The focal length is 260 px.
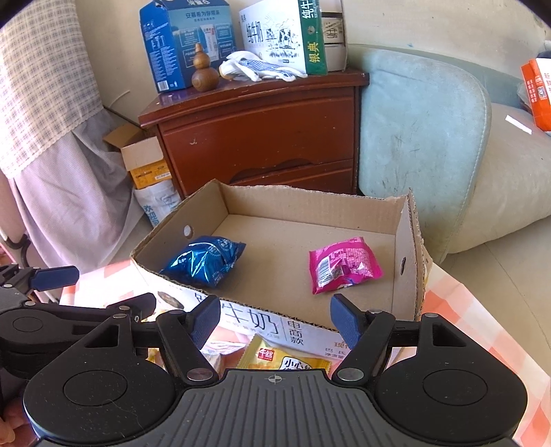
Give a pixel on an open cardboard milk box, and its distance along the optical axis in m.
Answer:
(410,248), 0.232 m

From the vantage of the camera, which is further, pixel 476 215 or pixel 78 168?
pixel 78 168

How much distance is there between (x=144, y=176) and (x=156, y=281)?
50.4cm

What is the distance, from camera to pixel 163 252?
0.30 m

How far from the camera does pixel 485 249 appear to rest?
0.65 meters

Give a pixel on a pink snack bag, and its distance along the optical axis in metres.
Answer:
[344,265], 0.263 metres

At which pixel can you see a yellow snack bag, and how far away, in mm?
(286,359), 221 mm

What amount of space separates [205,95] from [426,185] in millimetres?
434

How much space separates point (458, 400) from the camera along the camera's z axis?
0.04m

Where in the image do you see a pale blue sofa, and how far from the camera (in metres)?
[420,131], 0.361 metres

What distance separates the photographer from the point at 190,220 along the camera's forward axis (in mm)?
343

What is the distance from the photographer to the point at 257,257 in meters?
0.34

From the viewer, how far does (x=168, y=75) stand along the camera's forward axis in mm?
527

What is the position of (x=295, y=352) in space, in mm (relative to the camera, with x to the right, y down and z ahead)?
(20, 114, 238)

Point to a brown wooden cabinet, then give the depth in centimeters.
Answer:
(262, 138), 52.2 centimeters

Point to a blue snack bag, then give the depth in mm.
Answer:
(207, 260), 262 mm

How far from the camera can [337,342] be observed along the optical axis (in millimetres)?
197

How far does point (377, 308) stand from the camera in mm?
253

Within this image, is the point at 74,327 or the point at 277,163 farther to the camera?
the point at 277,163

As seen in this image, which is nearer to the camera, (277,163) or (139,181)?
(277,163)

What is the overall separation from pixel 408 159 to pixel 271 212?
0.917 feet

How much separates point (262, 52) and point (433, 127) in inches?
18.76

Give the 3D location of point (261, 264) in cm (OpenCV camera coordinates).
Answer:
(-1.9, 3.4, 33.0)
